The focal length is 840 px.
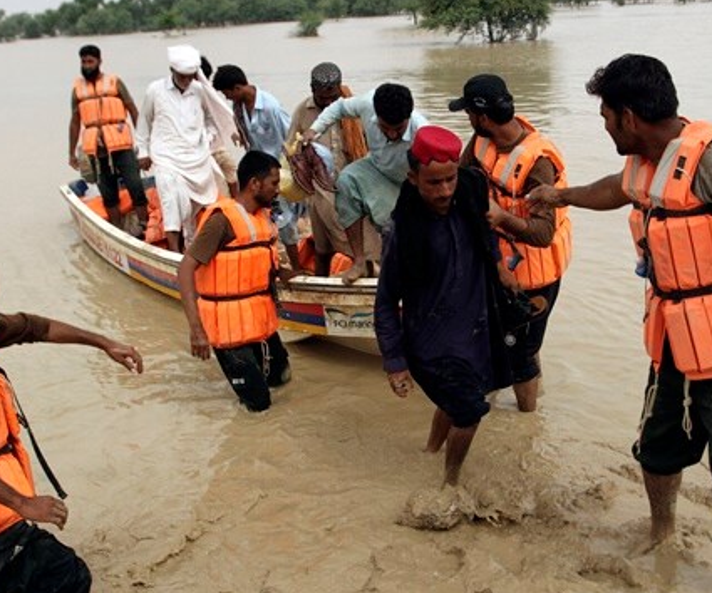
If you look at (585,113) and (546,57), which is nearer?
(585,113)

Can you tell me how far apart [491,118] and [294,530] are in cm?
219

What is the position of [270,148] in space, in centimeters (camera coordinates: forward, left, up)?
(686, 69, 120)

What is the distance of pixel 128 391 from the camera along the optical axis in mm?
5917

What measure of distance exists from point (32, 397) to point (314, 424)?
217 centimetres

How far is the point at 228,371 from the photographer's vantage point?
523 centimetres

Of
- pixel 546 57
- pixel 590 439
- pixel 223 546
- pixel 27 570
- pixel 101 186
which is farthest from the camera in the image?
pixel 546 57

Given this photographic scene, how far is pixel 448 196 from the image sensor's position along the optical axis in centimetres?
344

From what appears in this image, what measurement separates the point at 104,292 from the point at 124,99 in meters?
1.88

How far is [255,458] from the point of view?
4787 millimetres

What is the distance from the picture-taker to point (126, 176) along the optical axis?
8.41 m

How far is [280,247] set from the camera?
716 cm

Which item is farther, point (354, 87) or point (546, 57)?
point (546, 57)

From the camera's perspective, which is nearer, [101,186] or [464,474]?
[464,474]

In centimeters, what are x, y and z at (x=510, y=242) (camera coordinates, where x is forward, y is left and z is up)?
(439, -81, 28)

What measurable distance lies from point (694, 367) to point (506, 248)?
67.3 inches

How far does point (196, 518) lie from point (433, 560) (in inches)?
50.3

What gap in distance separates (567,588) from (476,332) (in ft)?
3.77

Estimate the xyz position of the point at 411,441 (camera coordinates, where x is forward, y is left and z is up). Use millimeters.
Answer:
(4804, -319, -835)

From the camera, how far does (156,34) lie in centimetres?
7510

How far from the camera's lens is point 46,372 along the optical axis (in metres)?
6.32

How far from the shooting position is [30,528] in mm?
3315

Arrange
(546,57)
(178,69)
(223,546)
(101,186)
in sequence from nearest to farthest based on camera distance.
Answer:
(223,546) < (178,69) < (101,186) < (546,57)
